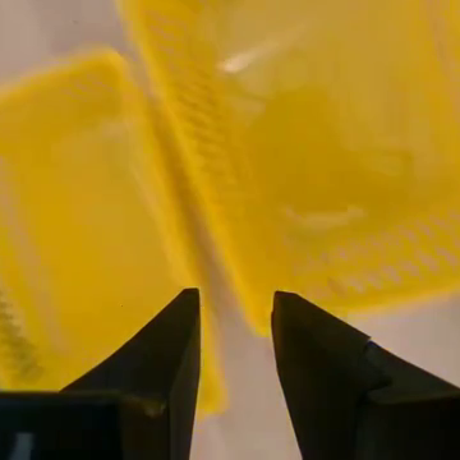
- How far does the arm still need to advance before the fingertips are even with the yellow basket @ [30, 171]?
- approximately 116 millimeters
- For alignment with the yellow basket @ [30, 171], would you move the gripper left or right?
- left
